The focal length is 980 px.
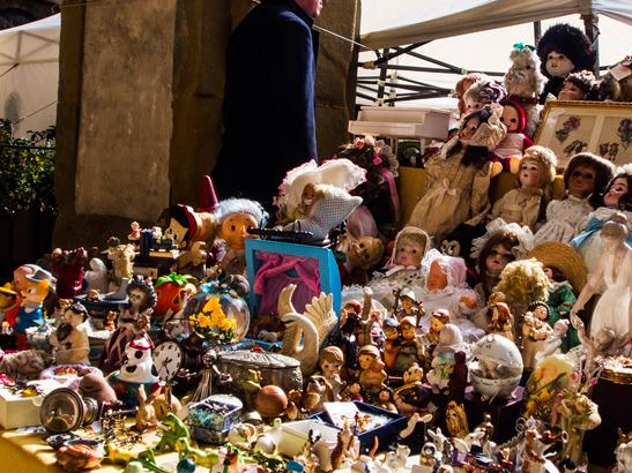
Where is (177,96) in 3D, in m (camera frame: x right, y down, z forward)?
(-0.64, -0.65, 4.63)

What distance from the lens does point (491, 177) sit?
10.8 ft

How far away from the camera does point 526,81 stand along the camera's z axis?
4.06 metres

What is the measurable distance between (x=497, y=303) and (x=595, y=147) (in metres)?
1.54

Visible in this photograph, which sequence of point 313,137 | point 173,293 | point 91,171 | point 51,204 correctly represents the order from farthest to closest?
point 51,204, point 91,171, point 313,137, point 173,293

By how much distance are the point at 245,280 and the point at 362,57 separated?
6.45m

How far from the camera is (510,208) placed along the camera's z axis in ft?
10.2

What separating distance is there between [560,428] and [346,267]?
1.47 meters

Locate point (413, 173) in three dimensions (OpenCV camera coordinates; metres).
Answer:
(0.36, -0.24, 3.66)

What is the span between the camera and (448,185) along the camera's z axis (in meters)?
3.29

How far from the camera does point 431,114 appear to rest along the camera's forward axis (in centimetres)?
421

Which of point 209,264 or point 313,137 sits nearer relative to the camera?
point 209,264

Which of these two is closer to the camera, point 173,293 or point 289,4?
point 173,293

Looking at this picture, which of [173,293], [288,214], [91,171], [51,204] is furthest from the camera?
[51,204]

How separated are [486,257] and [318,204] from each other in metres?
0.63

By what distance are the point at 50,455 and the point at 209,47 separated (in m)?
2.75

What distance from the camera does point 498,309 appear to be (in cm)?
229

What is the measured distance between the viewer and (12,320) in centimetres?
303

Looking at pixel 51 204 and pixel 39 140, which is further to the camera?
pixel 39 140

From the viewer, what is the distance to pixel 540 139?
3.85 m

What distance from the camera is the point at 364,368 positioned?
2.32m

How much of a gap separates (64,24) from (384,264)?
9.75 feet

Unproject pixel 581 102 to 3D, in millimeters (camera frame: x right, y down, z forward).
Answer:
(1058, -537, 3844)
